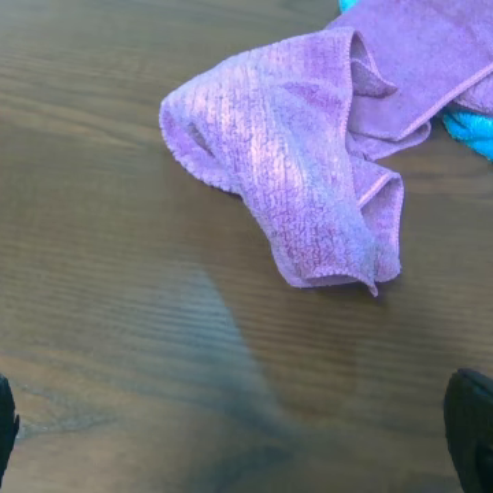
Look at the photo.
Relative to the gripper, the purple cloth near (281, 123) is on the right.
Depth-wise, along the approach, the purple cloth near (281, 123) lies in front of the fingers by 18.4 centimetres.
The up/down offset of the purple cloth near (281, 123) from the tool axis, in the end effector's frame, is 2.9 centimetres up.
